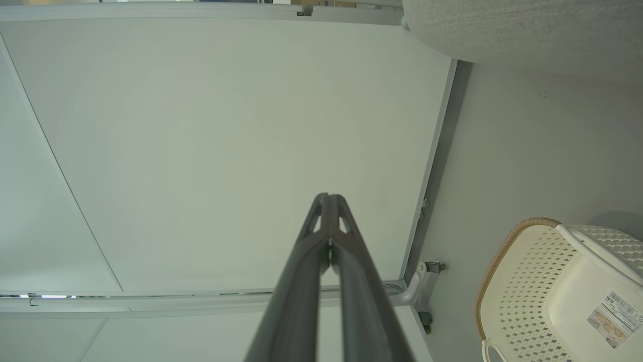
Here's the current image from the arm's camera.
**Identify the one closer to the camera: the surface at (355, 110) or the surface at (127, 208).**
the surface at (355, 110)

**Identify the one closer to the camera: the surface at (408, 190) or the surface at (179, 44).**
the surface at (179, 44)

**Identify the one closer to the camera: the surface at (514, 176) or the surface at (403, 202).**
the surface at (514, 176)

**Measure how far the surface at (416, 245) and the surface at (408, 190) are from each other. In inches, please.**
11.7 inches

**The surface at (416, 245) — depth, in inches?**
40.0 inches

